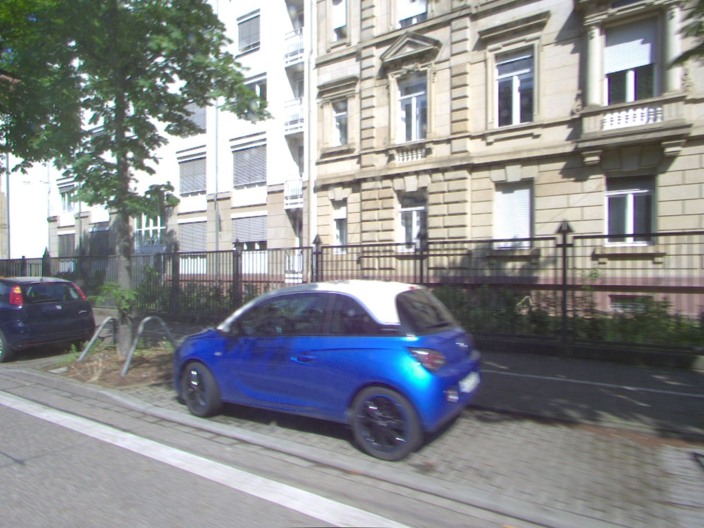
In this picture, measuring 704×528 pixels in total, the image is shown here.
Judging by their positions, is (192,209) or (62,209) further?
(62,209)

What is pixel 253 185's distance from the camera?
754 inches

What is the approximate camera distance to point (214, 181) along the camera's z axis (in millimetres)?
20056

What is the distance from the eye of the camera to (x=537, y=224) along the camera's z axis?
13076mm

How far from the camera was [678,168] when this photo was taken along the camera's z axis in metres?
11.4

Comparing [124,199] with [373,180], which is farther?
[373,180]

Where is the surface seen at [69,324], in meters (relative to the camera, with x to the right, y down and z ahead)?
(-5.55, 1.13, 8.26)

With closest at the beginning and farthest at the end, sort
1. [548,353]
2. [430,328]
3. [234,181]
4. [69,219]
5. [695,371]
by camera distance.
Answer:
1. [430,328]
2. [695,371]
3. [548,353]
4. [234,181]
5. [69,219]

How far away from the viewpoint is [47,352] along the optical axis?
333 inches

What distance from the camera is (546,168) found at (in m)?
13.0

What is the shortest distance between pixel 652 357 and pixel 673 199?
22.2ft

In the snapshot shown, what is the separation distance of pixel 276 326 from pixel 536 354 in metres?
4.82

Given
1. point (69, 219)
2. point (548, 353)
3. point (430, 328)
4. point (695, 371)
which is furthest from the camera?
point (69, 219)

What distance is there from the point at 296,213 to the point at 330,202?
2.29 meters

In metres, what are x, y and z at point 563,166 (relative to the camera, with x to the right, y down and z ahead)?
(6.09, -2.69, 12.74)

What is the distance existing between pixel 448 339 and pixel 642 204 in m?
16.2

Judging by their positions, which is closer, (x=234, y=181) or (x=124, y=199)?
(x=124, y=199)

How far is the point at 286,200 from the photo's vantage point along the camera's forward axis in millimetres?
17951

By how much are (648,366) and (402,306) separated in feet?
16.2

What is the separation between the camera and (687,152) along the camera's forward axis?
447 inches

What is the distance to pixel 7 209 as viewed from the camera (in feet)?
105

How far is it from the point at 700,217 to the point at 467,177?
599cm

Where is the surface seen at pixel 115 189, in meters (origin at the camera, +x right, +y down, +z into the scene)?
(-3.83, -1.15, 6.88)
